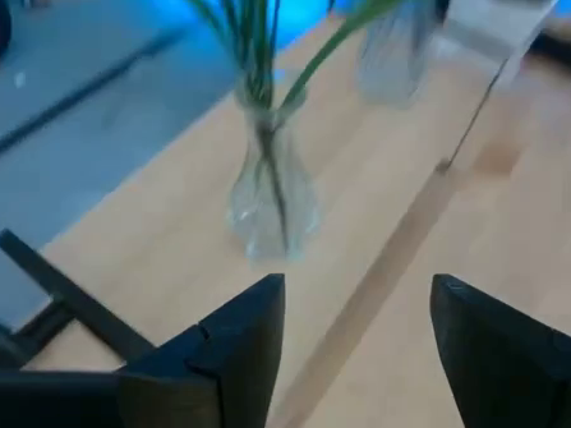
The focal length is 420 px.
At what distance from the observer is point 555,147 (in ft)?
1.868

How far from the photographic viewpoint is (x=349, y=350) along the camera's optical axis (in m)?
0.414

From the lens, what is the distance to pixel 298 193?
0.923 ft

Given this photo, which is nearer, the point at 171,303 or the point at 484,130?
the point at 171,303

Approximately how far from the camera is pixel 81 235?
11.98 inches

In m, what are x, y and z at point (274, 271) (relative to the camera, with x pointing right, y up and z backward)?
(-0.008, -0.041, -0.297)

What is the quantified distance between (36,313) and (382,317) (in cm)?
31.2

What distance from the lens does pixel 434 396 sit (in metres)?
0.394

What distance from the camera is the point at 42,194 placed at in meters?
1.412

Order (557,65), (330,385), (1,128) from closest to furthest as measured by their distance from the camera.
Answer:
(330,385)
(557,65)
(1,128)

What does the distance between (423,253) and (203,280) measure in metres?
0.283

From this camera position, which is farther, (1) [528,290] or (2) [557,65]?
(2) [557,65]

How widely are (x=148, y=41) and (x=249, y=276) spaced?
71.98 inches

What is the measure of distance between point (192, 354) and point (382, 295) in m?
0.404

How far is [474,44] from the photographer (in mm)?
568

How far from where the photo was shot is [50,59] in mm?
1736

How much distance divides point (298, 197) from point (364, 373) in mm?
219

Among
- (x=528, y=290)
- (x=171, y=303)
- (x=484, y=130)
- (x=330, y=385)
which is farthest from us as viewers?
(x=484, y=130)

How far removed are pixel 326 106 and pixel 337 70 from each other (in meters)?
0.053

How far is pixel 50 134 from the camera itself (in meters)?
1.545

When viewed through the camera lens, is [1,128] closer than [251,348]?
No

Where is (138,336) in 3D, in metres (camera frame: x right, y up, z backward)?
(-0.095, -0.079, -0.271)

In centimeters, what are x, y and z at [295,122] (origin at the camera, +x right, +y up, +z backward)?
(1.0, 8.2, -37.1)
